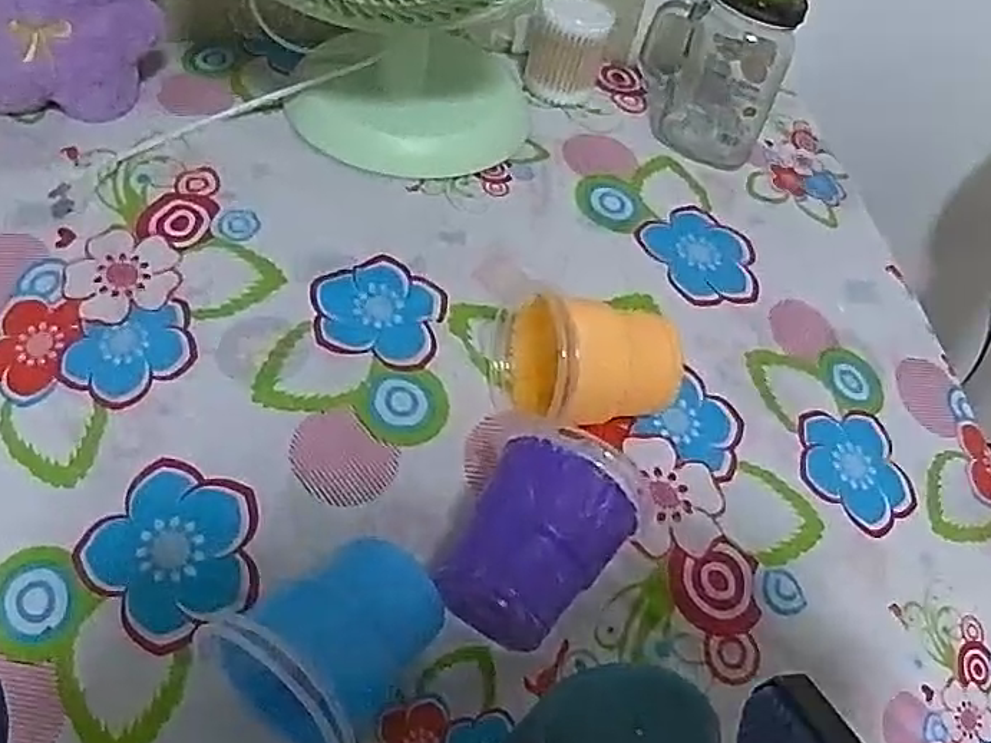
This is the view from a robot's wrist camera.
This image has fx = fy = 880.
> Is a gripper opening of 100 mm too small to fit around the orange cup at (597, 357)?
Nope
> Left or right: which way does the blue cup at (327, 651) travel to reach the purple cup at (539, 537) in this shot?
right
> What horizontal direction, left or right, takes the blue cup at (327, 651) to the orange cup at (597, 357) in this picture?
right
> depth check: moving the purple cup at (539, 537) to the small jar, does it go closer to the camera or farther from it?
farther
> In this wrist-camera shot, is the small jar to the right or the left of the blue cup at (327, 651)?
right
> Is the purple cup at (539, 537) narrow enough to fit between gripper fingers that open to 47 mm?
Nope
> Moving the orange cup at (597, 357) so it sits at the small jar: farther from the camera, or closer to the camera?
farther
